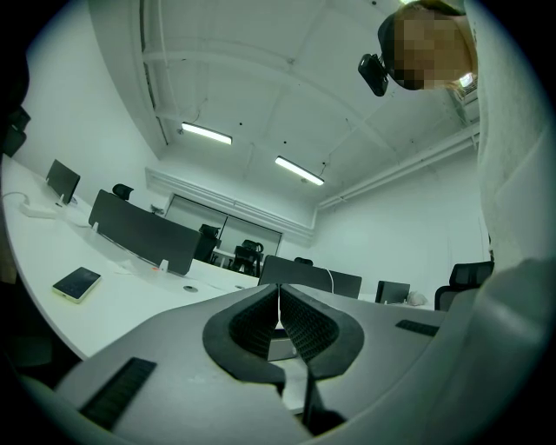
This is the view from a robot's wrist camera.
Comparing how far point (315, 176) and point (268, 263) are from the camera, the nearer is point (268, 263).
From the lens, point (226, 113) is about 7 ft away.
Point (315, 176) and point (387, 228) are 6 ft apart.
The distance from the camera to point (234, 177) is 12 ft.
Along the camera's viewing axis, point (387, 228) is 7 ft out.
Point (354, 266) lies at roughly 8 ft from the camera.
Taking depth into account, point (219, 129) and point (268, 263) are 11 ft apart.
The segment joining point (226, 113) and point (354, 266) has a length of 14 ft.
